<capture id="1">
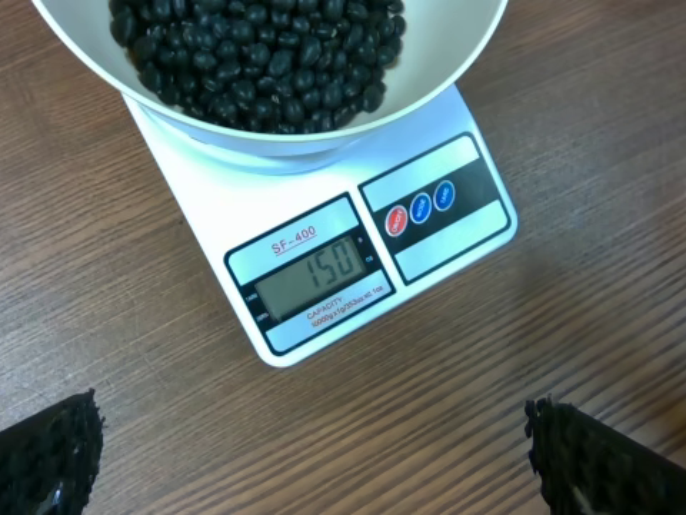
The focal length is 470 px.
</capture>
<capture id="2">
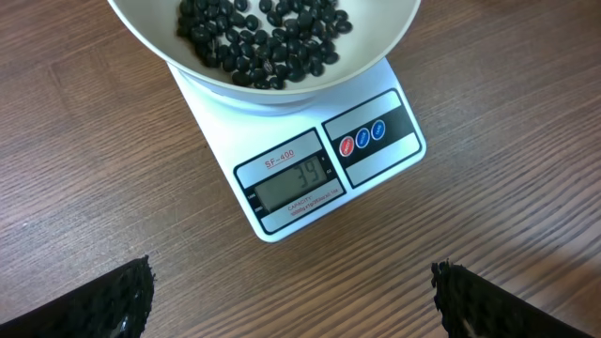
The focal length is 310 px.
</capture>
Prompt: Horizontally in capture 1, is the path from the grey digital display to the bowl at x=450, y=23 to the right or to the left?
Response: right

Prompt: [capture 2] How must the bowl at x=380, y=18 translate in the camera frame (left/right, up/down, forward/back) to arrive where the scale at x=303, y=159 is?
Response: left 4.7 centimetres, then down 8.5 centimetres, then forward 4.0 centimetres

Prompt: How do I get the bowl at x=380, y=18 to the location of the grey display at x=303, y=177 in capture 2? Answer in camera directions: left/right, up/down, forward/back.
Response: left 4.7 centimetres, then down 9.9 centimetres, then forward 4.1 centimetres

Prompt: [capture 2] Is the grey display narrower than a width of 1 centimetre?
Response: no

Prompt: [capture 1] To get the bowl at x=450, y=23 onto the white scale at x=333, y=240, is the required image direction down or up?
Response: down

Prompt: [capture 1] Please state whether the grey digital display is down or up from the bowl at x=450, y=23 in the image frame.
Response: down

